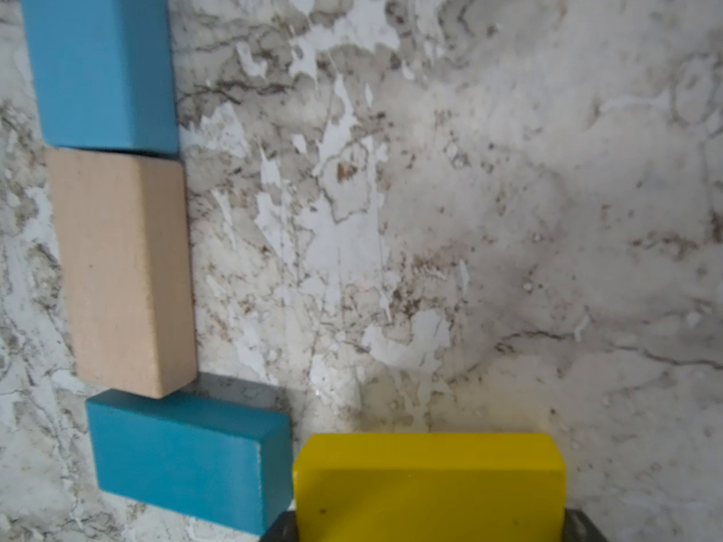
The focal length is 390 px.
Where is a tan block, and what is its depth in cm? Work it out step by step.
Location: (117, 196)
Edges: (114, 153), (131, 392)
Apparent span = sqrt((131 - 114)**2 + (392 - 153)**2) = 240 px
Real span ~ 5.9 cm
Distance = focal length * real span / apparent span = 390 * 5.9 / 240 = 9.6 cm
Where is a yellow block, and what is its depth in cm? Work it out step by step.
Location: (439, 509)
Edges: (297, 509), (564, 509)
Apparent span = 564 - 297 = 267 px
Real span ~ 5.8 cm
Distance = focal length * real span / apparent span = 390 * 5.8 / 267 = 8.5 cm
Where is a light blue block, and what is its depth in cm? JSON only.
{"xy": [187, 453], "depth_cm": 10.9}
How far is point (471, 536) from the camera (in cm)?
8.5
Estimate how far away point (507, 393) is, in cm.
9.9
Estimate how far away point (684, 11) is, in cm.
7.4
